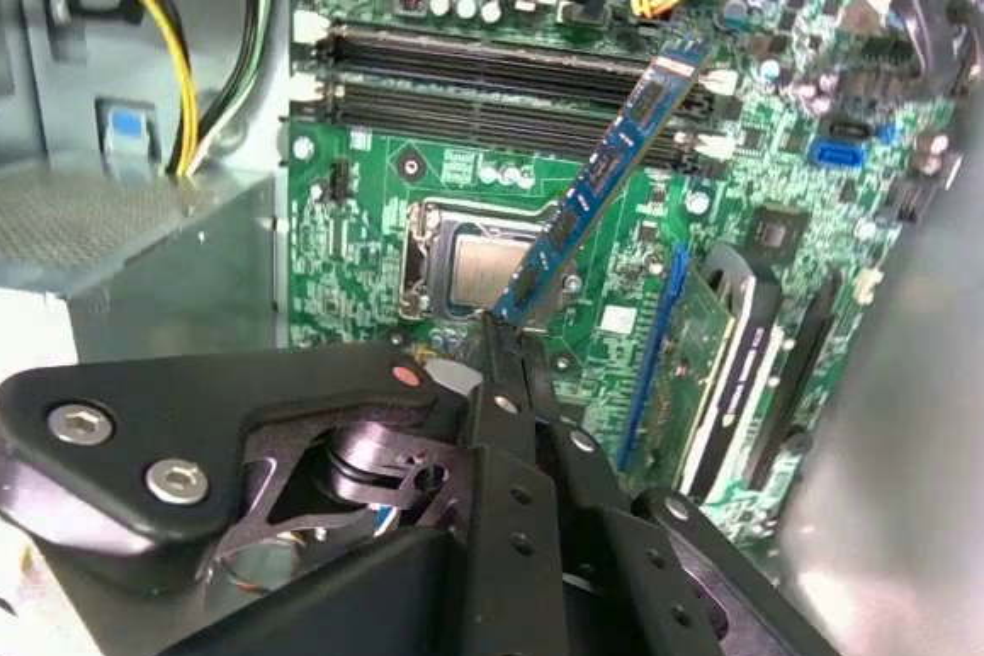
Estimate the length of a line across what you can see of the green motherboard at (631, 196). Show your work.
Actual span: about 24.5 cm
Opposite edges: (294, 45), (869, 303)
Span in pixels = sqrt((869 - 294)^2 + (303 - 45)^2) = 630 px
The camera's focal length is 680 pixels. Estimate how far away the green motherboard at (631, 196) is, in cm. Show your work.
Depth = focal length * actual span / span in pixels = 680 * 24.5 / 630 = 26.4 cm
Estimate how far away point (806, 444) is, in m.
0.31
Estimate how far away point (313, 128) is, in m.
0.26
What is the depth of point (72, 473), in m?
0.07
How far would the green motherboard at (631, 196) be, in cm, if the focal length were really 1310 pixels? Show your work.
Depth = focal length * actual span / span in pixels = 1310 * 24.5 / 630 = 50.9 cm
